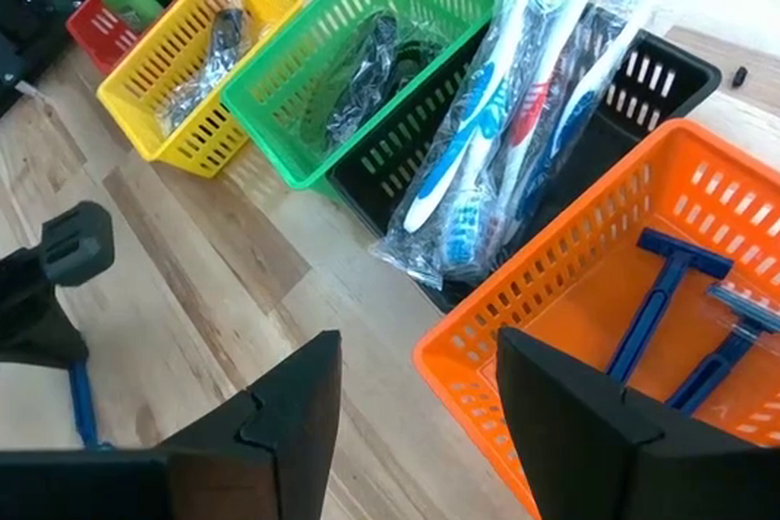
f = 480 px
**Shift the hand to face the green tray at column 270, row 90: how much over and up or down? I need it in cm. Don't use digits.**
Left nine centimetres / up five centimetres.

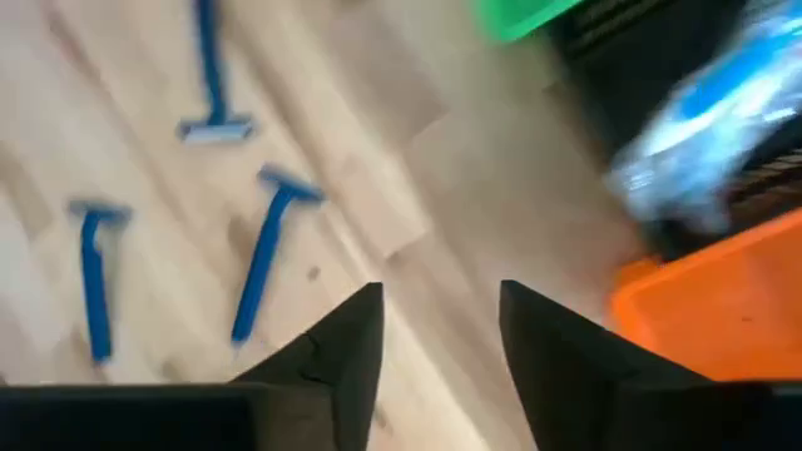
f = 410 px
**Shift the hand to face the orange tray at column 706, row 307: how much over and up or down? I need it in cm. Don't use digits.**
Right fourteen centimetres / down six centimetres.

